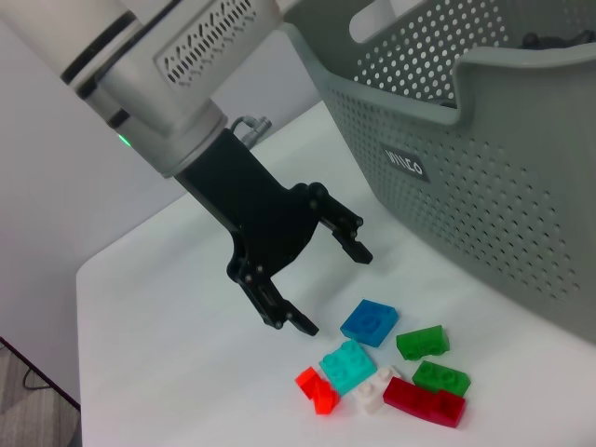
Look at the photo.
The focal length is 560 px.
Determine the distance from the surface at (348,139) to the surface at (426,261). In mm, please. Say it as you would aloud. One hundred twenty-one millimetres
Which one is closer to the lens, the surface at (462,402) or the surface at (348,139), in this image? The surface at (462,402)
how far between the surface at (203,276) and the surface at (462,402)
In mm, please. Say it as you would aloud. Three hundred forty millimetres
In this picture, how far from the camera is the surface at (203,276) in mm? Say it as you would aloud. Six hundred three millimetres
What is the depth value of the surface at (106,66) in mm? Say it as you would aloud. Three hundred two millimetres
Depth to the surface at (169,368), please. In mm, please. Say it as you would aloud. Five hundred seven millimetres
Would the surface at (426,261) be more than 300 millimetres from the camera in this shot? Yes
